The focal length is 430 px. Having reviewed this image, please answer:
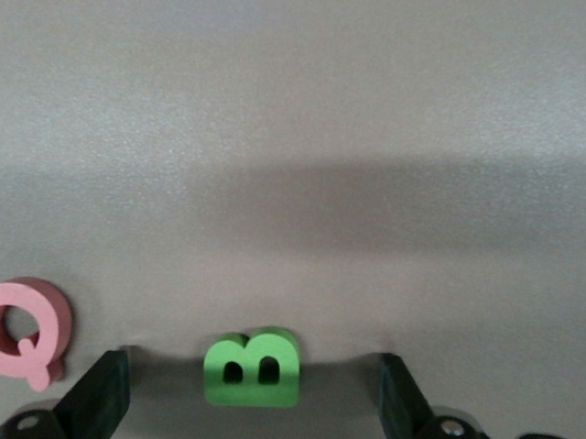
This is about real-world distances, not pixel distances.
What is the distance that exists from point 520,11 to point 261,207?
102 mm

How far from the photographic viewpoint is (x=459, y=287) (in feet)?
0.470

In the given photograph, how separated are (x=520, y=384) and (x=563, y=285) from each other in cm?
3.7

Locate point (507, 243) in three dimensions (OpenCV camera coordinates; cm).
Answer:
(7.0, 0.8, 14.1)

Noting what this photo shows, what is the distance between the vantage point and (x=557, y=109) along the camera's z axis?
0.447ft

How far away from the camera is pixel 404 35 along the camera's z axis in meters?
0.134

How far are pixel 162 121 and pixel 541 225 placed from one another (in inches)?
5.05

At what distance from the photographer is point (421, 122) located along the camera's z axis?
0.137 m

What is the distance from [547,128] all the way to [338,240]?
0.076m

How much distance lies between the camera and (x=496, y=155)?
0.453 feet

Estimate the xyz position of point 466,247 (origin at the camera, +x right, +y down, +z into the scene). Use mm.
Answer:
(57, 9, 142)

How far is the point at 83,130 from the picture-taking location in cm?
13.9

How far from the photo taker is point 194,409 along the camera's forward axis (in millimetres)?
149

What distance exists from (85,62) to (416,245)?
0.408 feet

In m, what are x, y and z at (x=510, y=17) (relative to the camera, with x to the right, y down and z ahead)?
(0.068, -0.063, 0.133)

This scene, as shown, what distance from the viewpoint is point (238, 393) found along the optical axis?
140mm

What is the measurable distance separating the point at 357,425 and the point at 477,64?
0.127 m

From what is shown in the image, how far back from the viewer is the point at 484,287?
0.143 meters
